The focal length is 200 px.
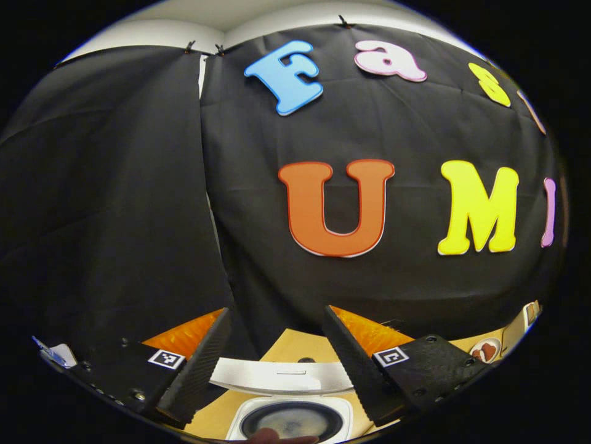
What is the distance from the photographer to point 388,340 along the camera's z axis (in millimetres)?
83

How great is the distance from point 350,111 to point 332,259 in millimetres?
475

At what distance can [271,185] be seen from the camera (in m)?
0.566

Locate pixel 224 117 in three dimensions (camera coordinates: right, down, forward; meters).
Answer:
(-0.230, -0.398, 0.540)

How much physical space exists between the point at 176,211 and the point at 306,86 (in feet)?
1.902

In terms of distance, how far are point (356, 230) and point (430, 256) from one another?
9.26 inches

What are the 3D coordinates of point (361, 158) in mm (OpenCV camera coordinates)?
(174, -187, 468)

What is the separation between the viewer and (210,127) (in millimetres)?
552

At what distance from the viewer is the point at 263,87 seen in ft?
1.611

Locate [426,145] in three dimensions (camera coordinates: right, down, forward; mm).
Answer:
(344, -223, 392)

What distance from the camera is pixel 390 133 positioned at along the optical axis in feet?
1.390

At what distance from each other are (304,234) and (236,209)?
23.6cm

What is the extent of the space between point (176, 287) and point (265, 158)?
21.16 inches

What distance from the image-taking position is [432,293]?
0.446m

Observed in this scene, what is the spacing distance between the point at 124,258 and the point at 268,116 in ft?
2.090

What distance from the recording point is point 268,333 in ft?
2.260

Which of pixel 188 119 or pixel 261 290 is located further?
pixel 261 290

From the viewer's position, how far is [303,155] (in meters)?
0.516

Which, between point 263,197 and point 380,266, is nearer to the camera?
point 380,266

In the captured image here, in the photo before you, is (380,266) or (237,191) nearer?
(380,266)

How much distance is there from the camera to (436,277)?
0.438 m
